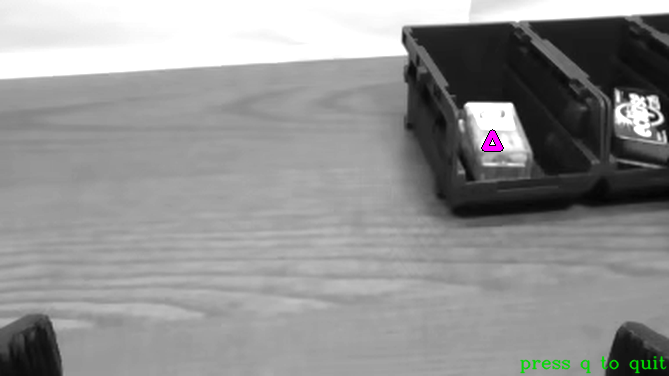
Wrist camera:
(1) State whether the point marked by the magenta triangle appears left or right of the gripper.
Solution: right
